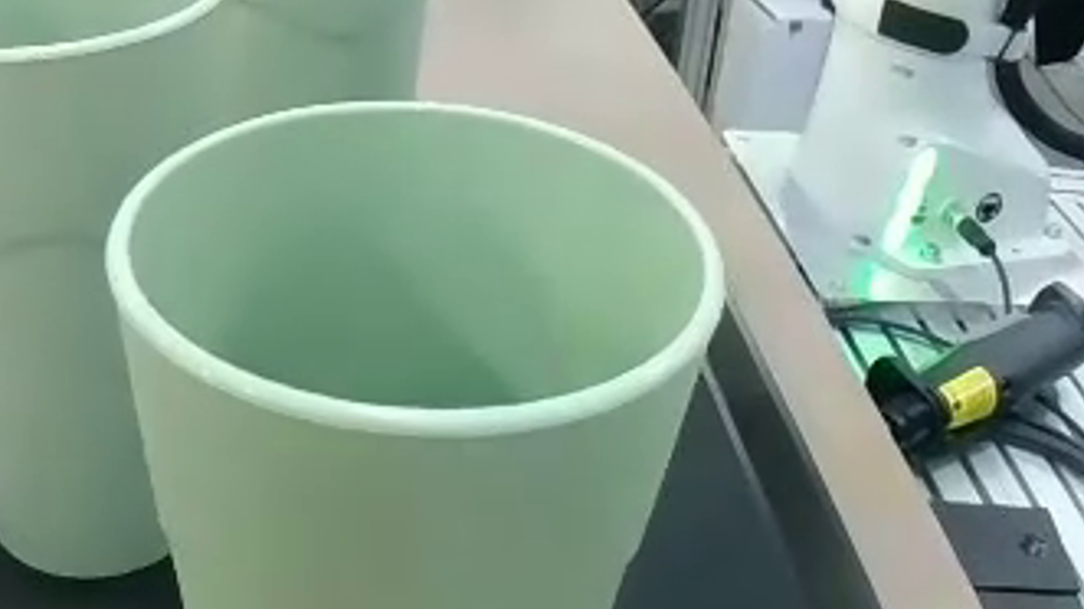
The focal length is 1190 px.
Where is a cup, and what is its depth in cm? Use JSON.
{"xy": [417, 325], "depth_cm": 21.8}
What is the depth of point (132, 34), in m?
0.223
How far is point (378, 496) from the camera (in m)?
0.138
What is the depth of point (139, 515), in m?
0.308
